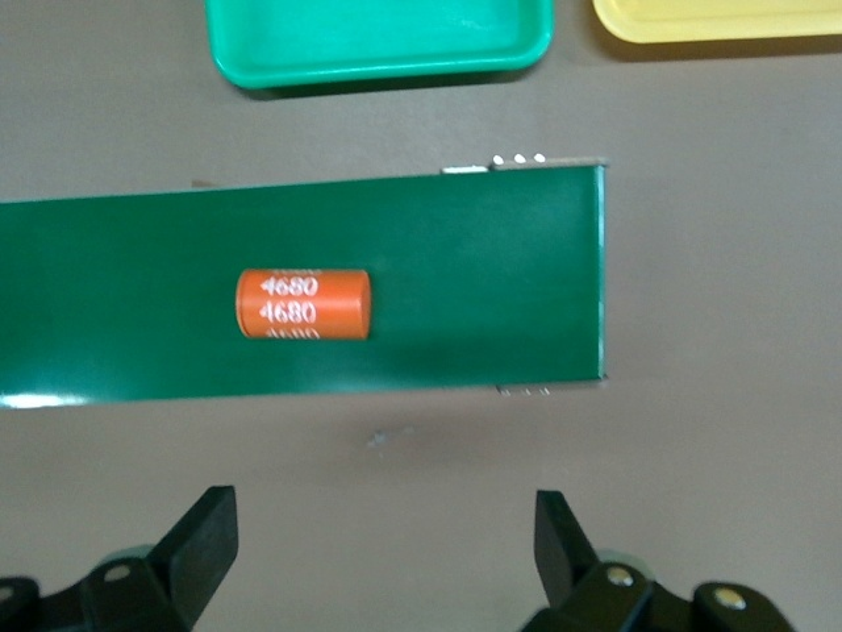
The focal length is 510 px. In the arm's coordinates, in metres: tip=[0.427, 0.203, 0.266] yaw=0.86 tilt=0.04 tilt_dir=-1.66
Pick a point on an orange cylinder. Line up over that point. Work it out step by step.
Orange cylinder: pixel (282, 303)
Spot straight below the gripper: (414, 363)
Error right in the image ≈ -0.085 m
Error up in the image ≈ 0.047 m
Image right, in the arm's axes = (cos(yaw), sin(yaw)) = (cos(0.86), sin(0.86)) = (0.652, 0.758)
Image up, in the arm's axes = (-sin(yaw), cos(yaw)) = (-0.758, 0.652)
Move = error right × image right + error up × image up = -0.085 × (0.652, 0.758) + 0.047 × (-0.758, 0.652) = (-0.091, -0.034) m
New position = tip + move = (0.427, 0.203) + (-0.091, -0.034) = (0.336, 0.169) m
Length of the move = √((-0.091)² + (-0.034)²) = 0.097 m
Lined up already (within 0.02 m)? 0.097 ≥ 0.02, so no
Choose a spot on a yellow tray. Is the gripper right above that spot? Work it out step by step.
Yellow tray: pixel (636, 20)
Spot straight below the gripper: (414, 363)
Error right in the image ≈ 0.171 m
Error up in the image ≈ 0.251 m
Image right, in the arm's axes = (cos(yaw), sin(yaw)) = (cos(0.86), sin(0.86)) = (0.652, 0.758)
Image up, in the arm's axes = (-sin(yaw), cos(yaw)) = (-0.758, 0.652)
Move = error right × image right + error up × image up = 0.171 × (0.652, 0.758) + 0.251 × (-0.758, 0.652) = (-0.079, 0.293) m
New position = tip + move = (0.427, 0.203) + (-0.079, 0.293) = (0.348, 0.496) m
Length of the move = √((-0.079)² + 0.293²) = 0.303 m
Lined up (within 0.02 m)? 0.303 ≥ 0.02, so no
